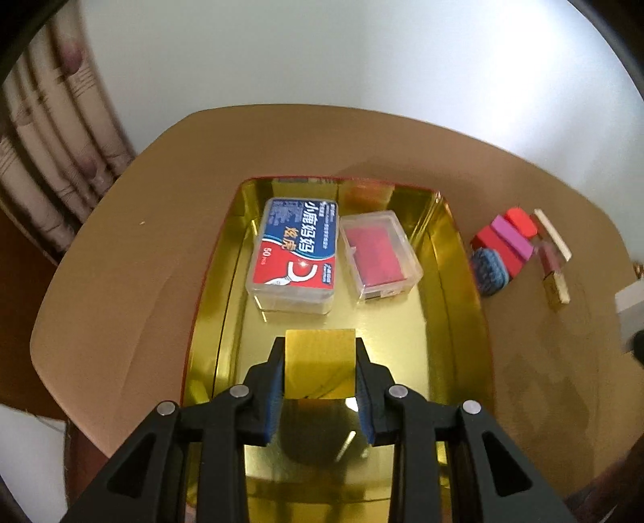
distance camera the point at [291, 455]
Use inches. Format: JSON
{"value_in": 5.3}
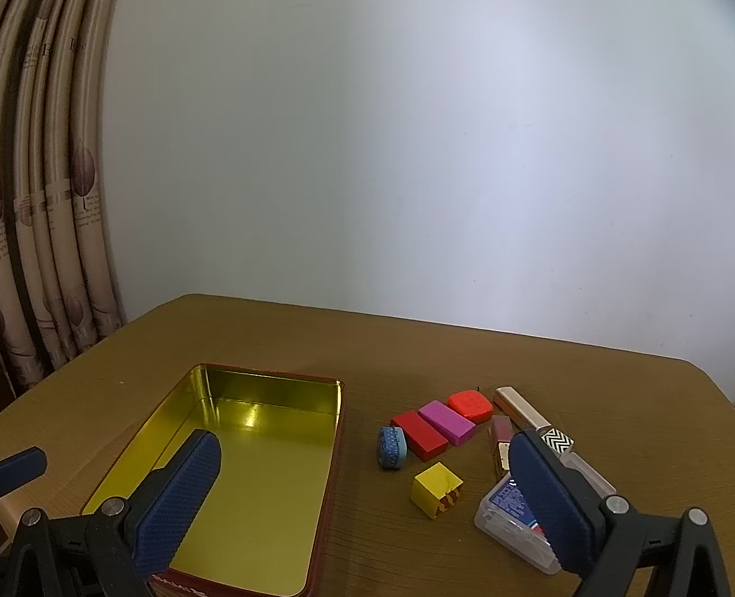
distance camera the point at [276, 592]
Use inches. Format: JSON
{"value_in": 6.4}
